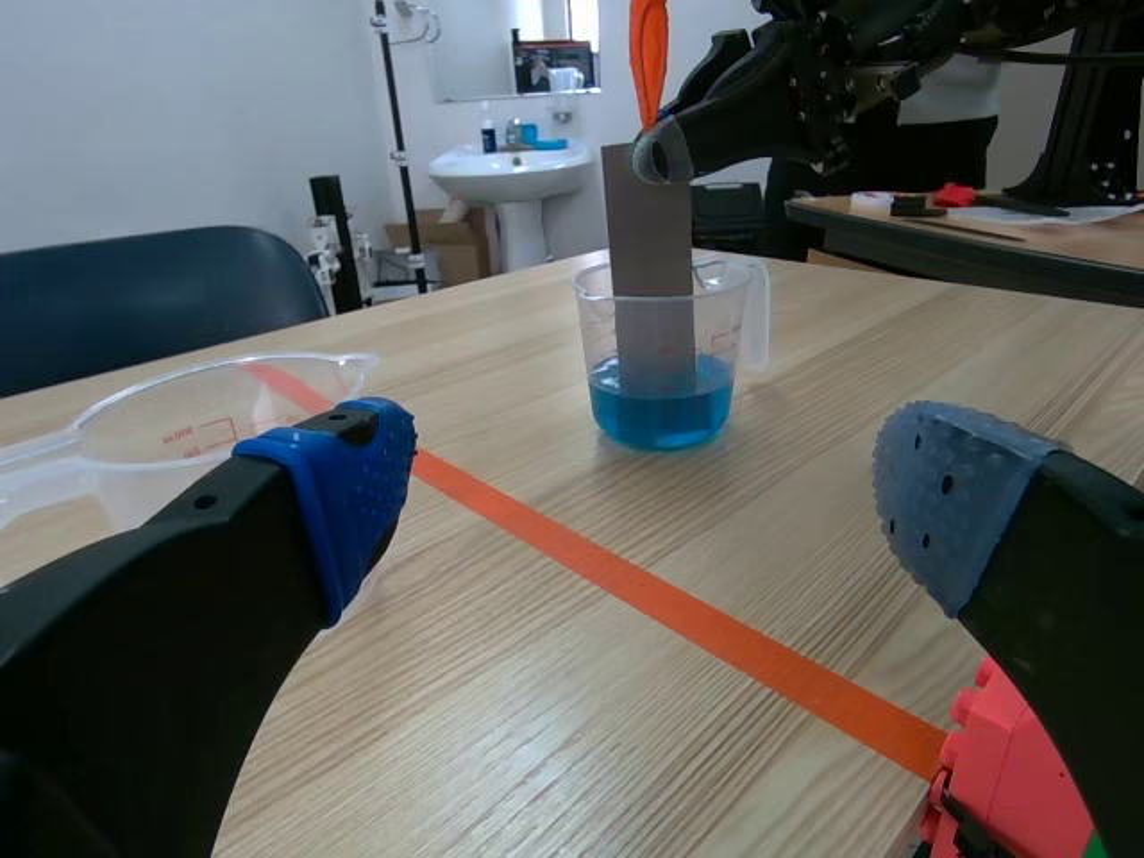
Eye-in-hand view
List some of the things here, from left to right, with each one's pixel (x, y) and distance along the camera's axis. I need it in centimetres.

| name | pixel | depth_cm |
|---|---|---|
| dark blue chair | [72, 311] | 64.3 |
| clear plastic measuring cup | [140, 447] | 24.9 |
| cardboard box | [462, 249] | 258.8 |
| wall mirror | [479, 49] | 250.0 |
| white sink | [515, 183] | 245.6 |
| clear plastic measuring cup | [662, 370] | 35.0 |
| white tape roll | [866, 201] | 106.8 |
| orange tape strip | [901, 737] | 20.2 |
| red object | [951, 195] | 100.8 |
| red object | [1003, 767] | 15.9 |

